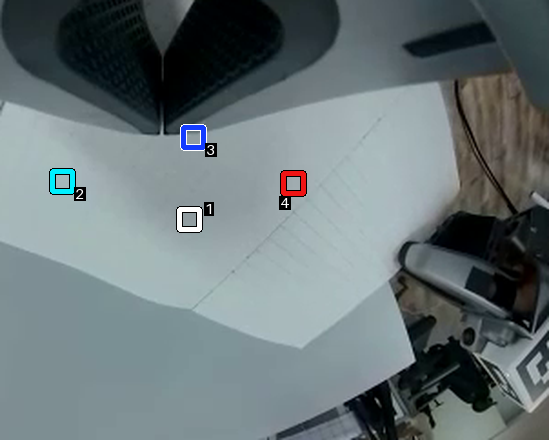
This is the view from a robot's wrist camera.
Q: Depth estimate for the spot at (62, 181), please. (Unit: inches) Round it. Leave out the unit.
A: 4
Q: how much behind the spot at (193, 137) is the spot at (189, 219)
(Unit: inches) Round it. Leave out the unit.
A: 1
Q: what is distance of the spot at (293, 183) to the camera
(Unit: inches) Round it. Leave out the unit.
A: 7
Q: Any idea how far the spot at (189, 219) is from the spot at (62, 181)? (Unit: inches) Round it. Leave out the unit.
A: 3
